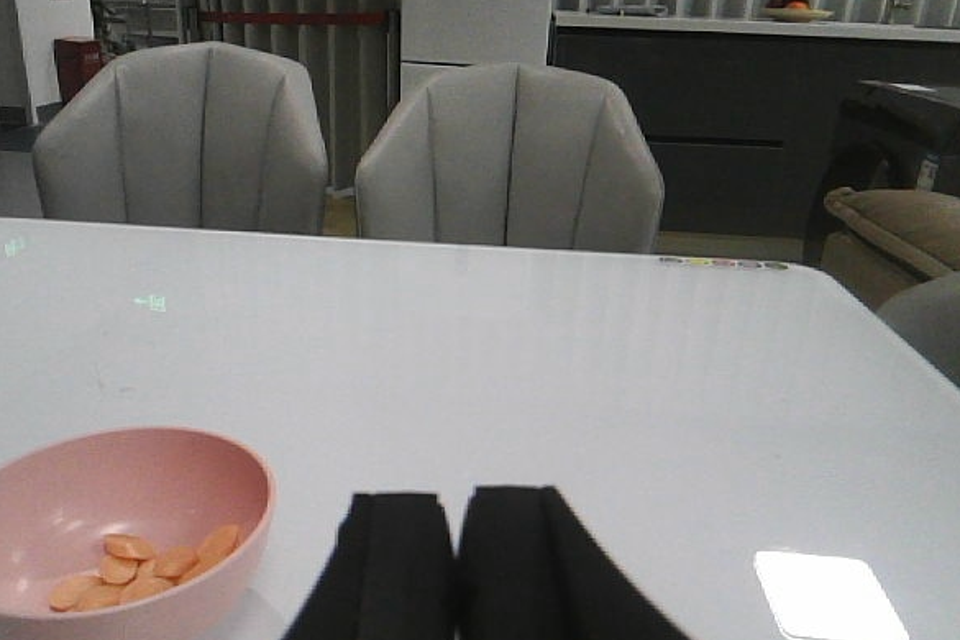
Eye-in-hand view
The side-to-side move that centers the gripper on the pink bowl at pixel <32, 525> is 0.18 metres to the left.
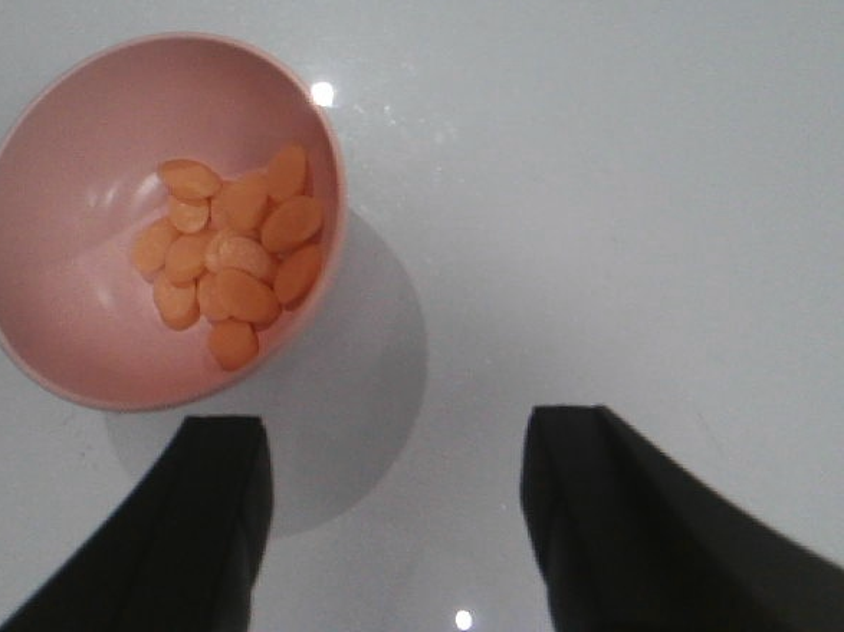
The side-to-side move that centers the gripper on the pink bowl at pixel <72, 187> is 0.12 metres to the left.
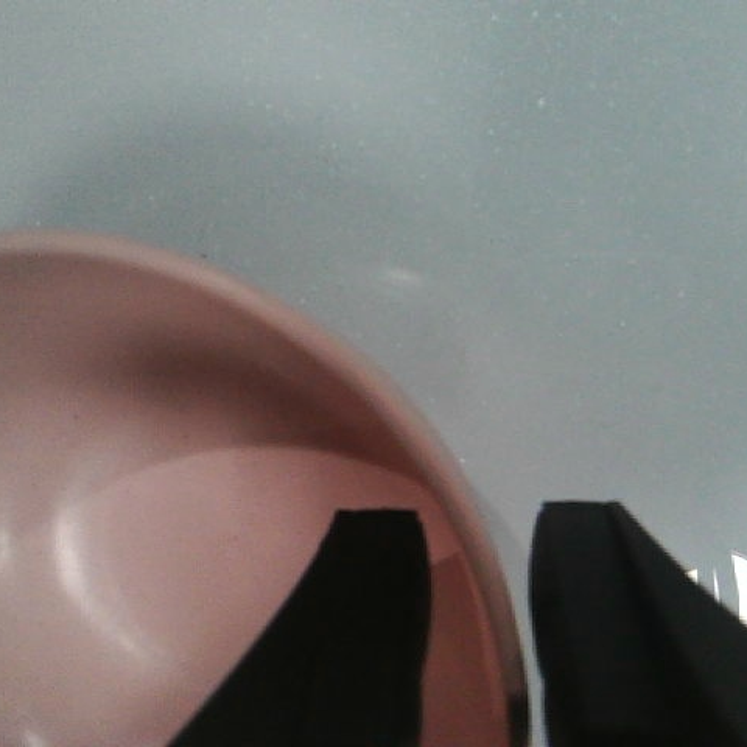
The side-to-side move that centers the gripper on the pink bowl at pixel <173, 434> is 0.06 metres to the left.
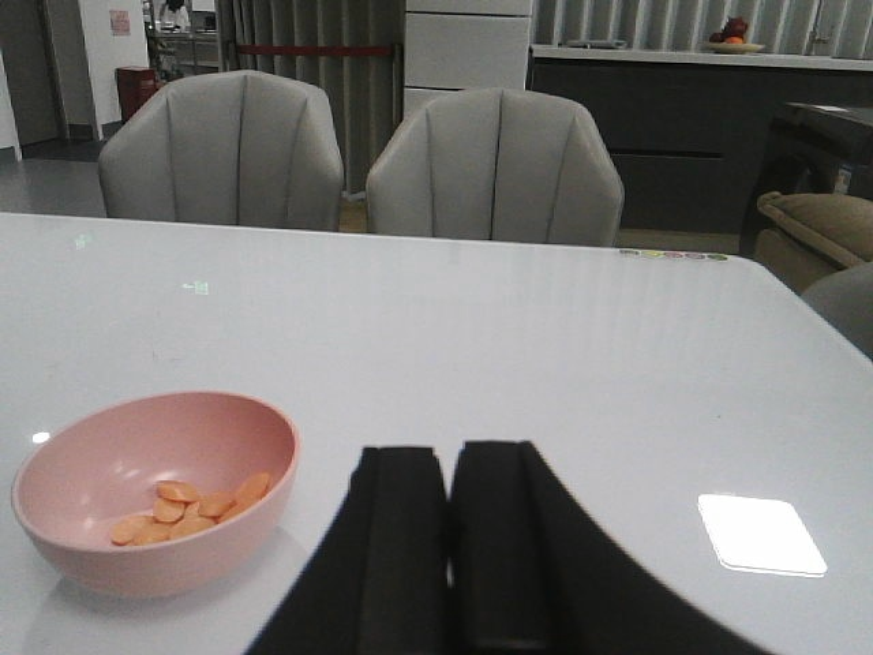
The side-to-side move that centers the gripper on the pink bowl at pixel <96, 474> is 0.18 metres to the left.
